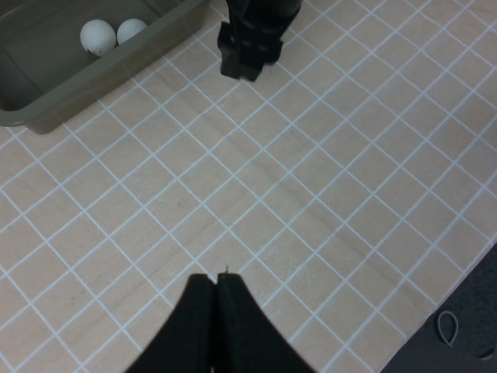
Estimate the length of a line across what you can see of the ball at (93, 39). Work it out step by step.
Real span ≈ 3.8 cm
Opposite edges: (83, 46), (112, 28)
Span in the image = √((112 − 83)² + (46 − 28)²) = 34 px
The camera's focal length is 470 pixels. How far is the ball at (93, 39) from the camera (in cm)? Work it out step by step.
Depth = focal length × real span / span in the image = 470 × 3.8 / 34 = 52.5 cm
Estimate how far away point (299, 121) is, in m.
0.534
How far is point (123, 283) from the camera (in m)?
0.461
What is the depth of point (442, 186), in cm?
51.2
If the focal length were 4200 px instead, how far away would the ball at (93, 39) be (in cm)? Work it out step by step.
Depth = focal length × real span / span in the image = 4200 × 3.8 / 34 = 469.4 cm
